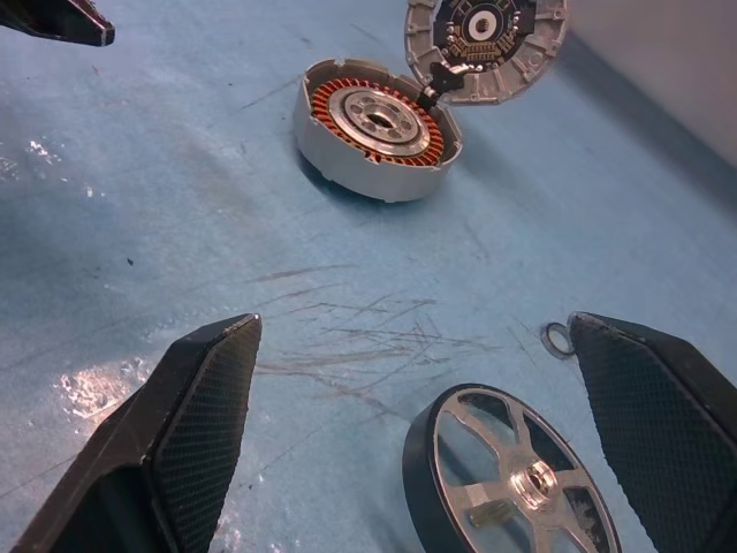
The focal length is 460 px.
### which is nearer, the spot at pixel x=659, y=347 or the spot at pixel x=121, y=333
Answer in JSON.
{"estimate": "spot at pixel x=659, y=347"}

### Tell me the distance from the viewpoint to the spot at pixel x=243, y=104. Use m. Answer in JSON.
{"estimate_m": 0.254}

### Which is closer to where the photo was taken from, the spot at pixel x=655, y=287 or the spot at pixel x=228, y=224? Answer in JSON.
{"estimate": "spot at pixel x=228, y=224"}

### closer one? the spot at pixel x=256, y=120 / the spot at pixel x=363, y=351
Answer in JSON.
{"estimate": "spot at pixel x=363, y=351"}

